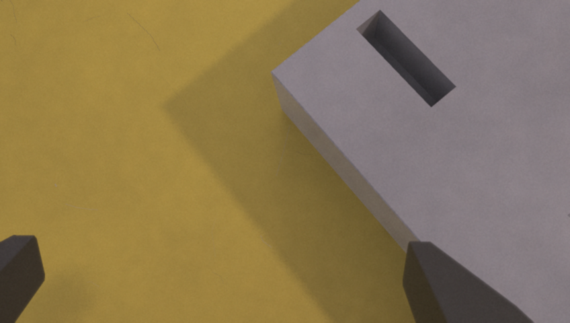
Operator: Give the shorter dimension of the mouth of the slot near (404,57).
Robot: Roughly 1.4 cm
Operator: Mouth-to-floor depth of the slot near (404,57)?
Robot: Roughly 2.7 cm
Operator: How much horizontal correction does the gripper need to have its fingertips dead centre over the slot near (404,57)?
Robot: Roughly 10.8 cm
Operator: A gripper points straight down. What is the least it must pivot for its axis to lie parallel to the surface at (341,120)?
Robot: Roughly 90 degrees
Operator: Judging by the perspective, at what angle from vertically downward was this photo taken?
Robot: Roughly 13 degrees
